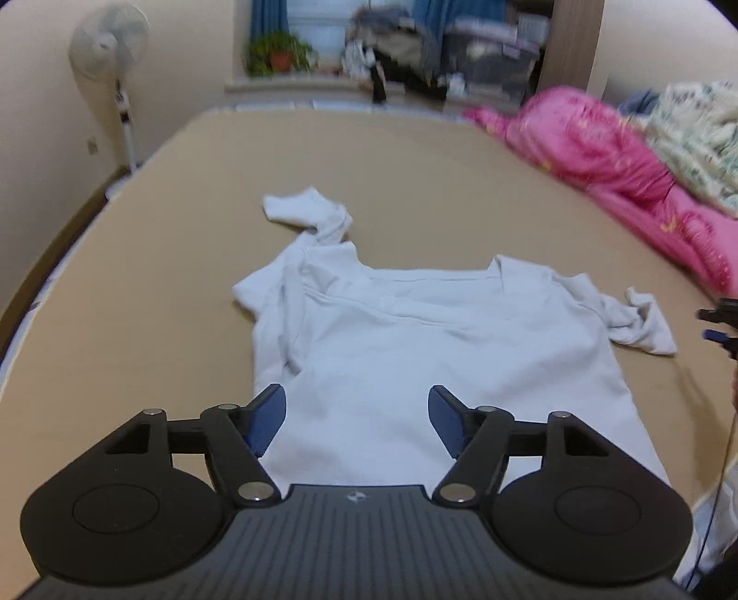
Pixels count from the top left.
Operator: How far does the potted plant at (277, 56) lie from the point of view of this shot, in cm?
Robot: 173.7
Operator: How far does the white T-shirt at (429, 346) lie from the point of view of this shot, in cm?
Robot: 37.5
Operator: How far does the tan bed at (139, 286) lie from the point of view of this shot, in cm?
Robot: 41.8
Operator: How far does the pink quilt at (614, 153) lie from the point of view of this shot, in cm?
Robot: 83.2
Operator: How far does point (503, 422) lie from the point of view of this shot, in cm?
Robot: 9.0
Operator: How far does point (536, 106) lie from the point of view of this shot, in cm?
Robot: 113.4
